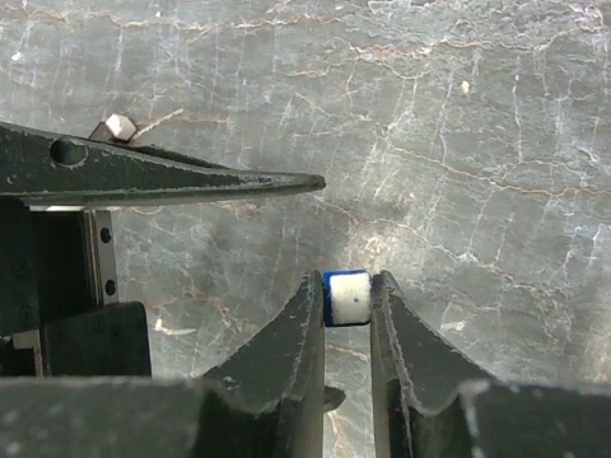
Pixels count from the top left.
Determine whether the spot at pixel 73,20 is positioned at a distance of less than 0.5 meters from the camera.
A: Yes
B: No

A: Yes

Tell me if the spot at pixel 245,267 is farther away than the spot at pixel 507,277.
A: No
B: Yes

B: Yes

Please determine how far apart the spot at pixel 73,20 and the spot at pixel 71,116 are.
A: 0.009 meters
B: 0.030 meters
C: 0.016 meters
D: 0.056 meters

D: 0.056 meters

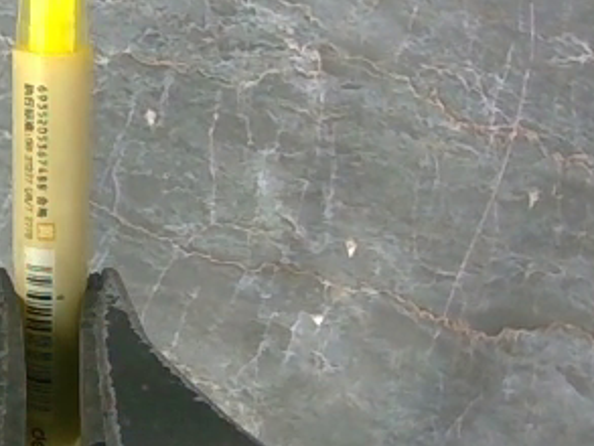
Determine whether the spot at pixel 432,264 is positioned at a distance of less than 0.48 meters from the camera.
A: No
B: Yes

B: Yes

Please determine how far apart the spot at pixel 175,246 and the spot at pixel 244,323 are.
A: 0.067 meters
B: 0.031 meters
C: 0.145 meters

B: 0.031 meters

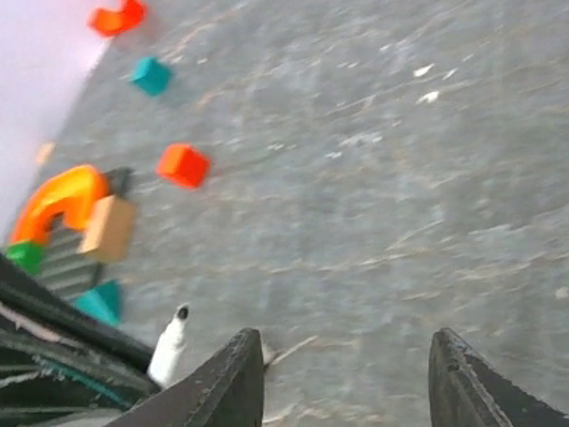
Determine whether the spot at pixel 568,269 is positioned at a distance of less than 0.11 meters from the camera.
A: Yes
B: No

B: No

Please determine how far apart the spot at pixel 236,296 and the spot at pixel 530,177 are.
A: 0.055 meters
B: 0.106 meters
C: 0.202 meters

C: 0.202 meters

